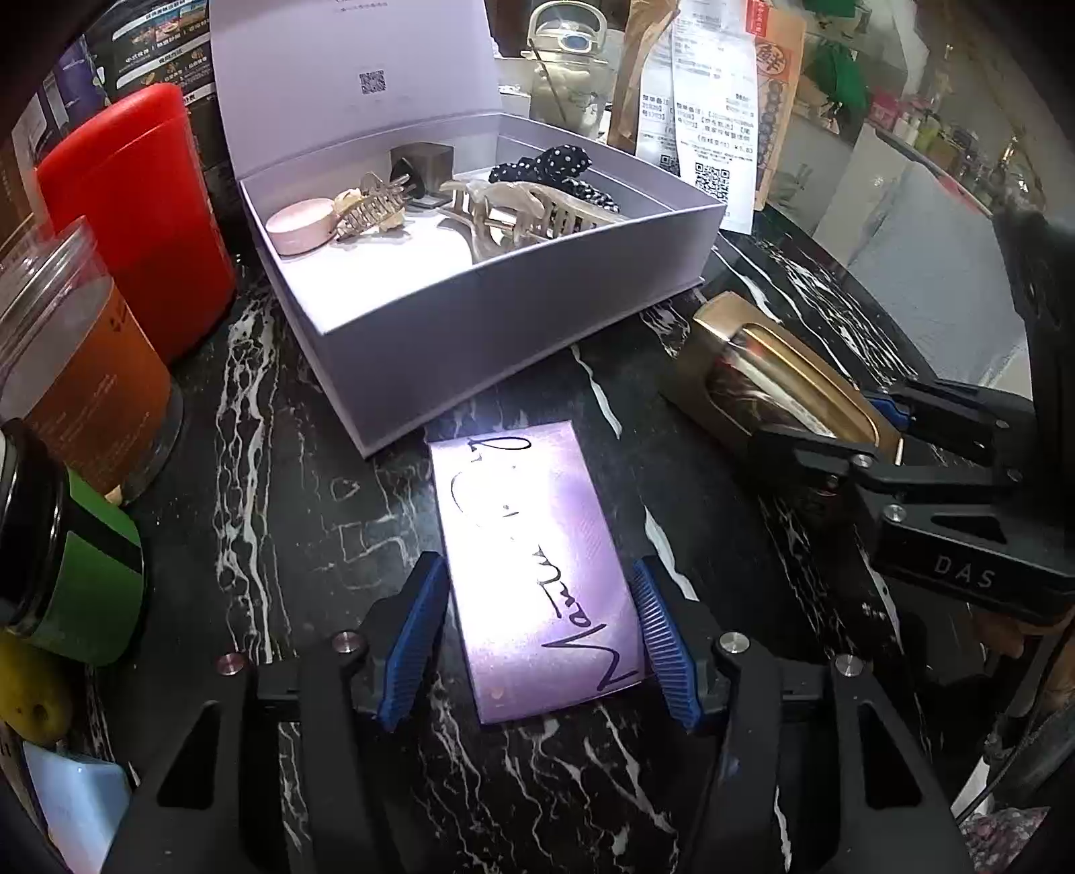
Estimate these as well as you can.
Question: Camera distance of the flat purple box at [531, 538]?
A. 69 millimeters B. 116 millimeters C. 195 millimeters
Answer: B.

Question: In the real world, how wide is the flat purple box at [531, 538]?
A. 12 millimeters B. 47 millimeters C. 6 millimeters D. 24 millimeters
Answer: B.

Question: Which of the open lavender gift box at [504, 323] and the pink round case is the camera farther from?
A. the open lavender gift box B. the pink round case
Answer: B.

